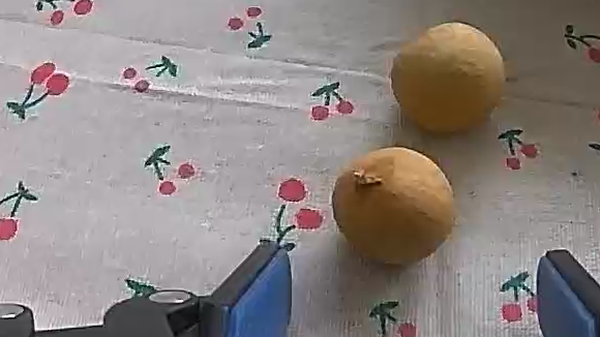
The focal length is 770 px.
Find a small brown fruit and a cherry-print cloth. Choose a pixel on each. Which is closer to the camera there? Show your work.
Small brown fruit: pixel (393, 200), depth ≈ 15.9 cm
Cherry-print cloth: pixel (94, 59), depth ≈ 19.4 cm
Comparison: 15.9 < 19.4
Closer to the camera: small brown fruit
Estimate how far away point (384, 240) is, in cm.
16.1
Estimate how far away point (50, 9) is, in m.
0.202
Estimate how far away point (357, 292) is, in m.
0.166
